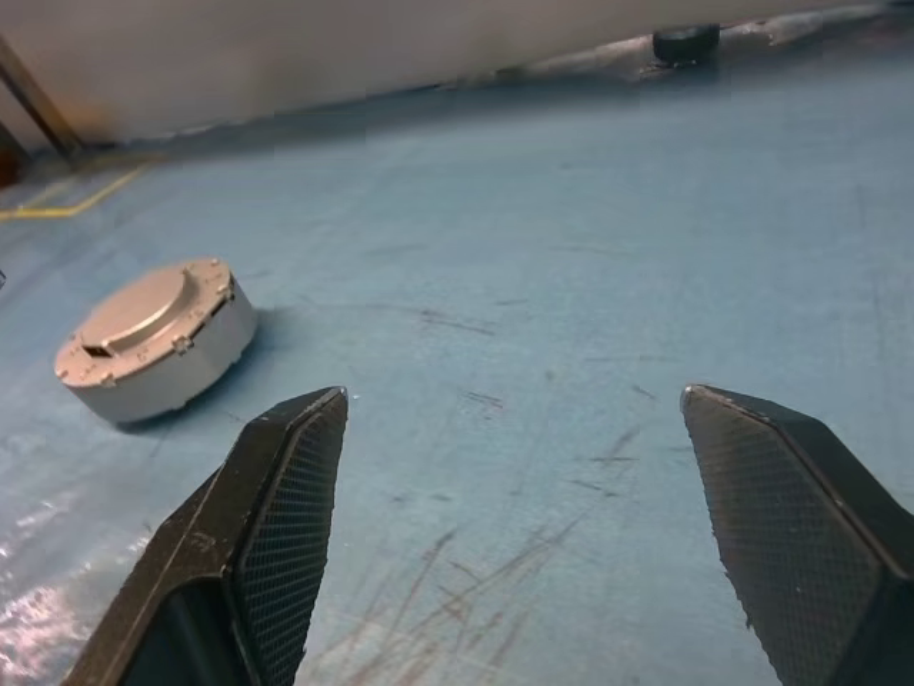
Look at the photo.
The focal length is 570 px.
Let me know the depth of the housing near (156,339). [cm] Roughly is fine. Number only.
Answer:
27
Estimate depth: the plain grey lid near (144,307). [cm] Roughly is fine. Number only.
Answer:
28
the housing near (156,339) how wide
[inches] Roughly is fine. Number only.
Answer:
4
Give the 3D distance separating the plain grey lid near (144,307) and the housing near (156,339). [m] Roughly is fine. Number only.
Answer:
0.02
